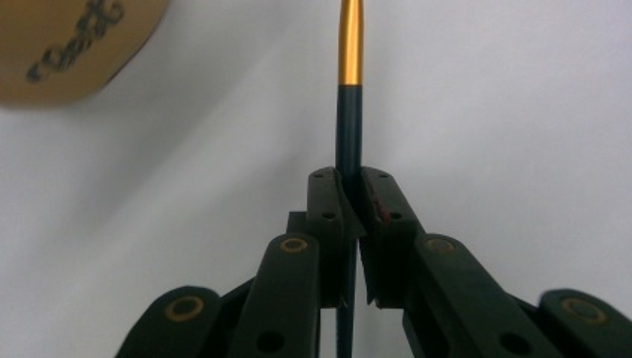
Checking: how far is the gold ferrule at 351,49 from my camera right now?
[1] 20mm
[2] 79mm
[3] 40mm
2
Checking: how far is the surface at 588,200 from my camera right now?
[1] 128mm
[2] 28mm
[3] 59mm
1
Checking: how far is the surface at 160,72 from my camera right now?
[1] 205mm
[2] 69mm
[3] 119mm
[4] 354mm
3
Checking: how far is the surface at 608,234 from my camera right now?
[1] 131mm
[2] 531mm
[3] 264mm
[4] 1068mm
1
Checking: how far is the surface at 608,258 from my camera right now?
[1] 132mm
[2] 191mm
1
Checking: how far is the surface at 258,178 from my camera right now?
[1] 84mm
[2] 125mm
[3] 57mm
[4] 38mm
2
